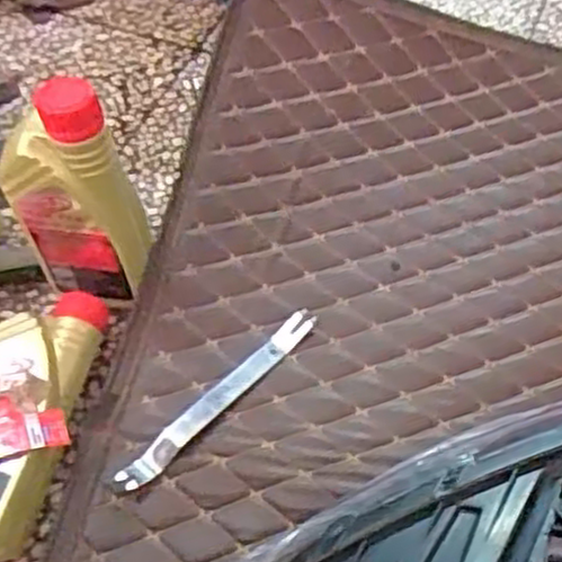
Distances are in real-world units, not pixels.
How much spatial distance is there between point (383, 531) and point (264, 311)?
1.103 feet

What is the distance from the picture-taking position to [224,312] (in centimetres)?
82.1

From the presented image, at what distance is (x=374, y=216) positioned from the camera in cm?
88.1

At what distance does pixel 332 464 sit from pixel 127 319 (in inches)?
9.99

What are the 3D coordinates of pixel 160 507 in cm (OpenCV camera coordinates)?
(-10.1, 19.5, 70.6)

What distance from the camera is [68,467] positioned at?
74.4 centimetres

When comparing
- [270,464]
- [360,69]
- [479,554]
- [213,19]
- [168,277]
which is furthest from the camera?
[213,19]

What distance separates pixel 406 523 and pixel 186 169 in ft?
1.62

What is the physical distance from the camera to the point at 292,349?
2.589 ft

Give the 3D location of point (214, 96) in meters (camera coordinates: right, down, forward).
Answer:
(-0.067, -0.196, 0.914)

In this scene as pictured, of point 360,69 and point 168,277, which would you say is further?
point 360,69

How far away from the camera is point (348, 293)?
83.2cm

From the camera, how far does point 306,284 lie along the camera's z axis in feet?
2.77

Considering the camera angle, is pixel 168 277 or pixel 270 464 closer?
pixel 270 464

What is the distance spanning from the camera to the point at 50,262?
2.642 feet

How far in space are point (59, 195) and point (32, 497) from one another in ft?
0.85

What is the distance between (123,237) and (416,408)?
0.31m

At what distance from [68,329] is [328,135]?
0.35m

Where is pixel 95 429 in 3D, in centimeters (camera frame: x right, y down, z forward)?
(-16.4, 13.6, 75.6)

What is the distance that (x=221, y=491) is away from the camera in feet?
2.34

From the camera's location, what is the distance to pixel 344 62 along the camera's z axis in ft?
3.12

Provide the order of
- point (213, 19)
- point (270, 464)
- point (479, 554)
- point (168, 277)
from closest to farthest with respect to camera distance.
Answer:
point (479, 554) → point (270, 464) → point (168, 277) → point (213, 19)

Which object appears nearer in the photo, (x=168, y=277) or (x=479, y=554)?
(x=479, y=554)
